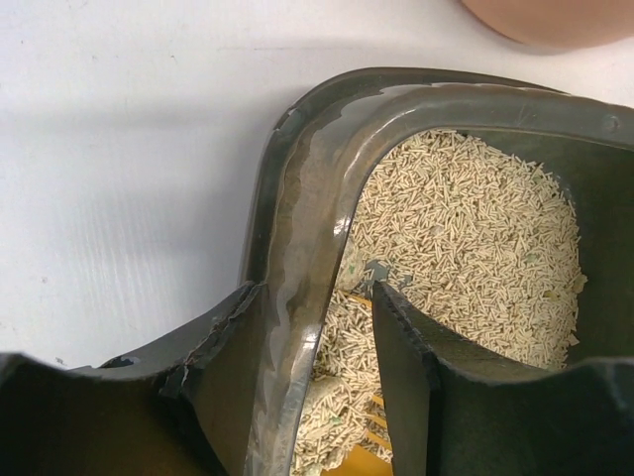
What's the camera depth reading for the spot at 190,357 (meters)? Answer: About 0.076 m.
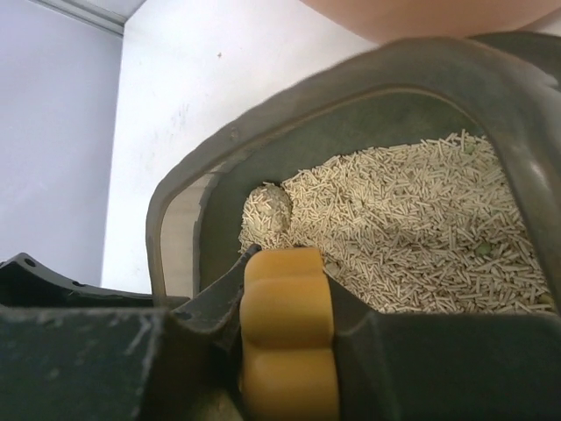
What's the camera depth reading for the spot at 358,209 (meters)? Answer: About 0.217 m.
